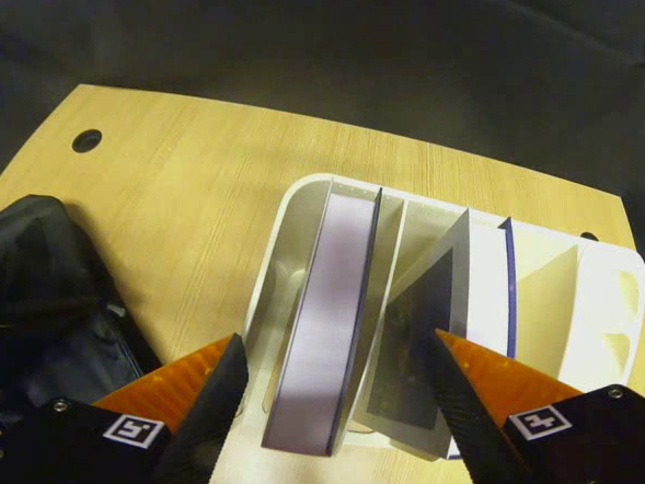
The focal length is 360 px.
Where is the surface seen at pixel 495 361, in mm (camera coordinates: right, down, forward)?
(66, 54, 117)

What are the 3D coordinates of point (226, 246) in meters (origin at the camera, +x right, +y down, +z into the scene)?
(-0.111, 0.008, 0.393)

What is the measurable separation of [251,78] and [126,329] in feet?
1.266

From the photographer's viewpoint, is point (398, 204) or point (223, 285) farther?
point (223, 285)

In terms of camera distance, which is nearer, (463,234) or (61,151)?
(463,234)

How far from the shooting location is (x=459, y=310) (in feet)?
0.542

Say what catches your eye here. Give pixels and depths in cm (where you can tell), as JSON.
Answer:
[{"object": "standing book", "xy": [322, 322], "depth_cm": 15.6}, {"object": "white bookshelf", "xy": [291, 234]}]

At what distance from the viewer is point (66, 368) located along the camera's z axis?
0.269 meters

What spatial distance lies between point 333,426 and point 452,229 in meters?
0.142

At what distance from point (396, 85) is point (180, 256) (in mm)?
343

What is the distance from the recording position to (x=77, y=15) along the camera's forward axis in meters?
0.305

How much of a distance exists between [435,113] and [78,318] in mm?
500

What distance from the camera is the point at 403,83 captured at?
1.193ft

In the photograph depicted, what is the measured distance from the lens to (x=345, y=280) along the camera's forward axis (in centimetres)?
16.6

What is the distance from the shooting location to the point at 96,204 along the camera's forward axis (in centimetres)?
40.3

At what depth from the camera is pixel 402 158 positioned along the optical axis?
48.0 cm

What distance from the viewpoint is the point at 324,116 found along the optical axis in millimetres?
480

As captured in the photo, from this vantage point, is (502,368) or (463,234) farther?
(463,234)
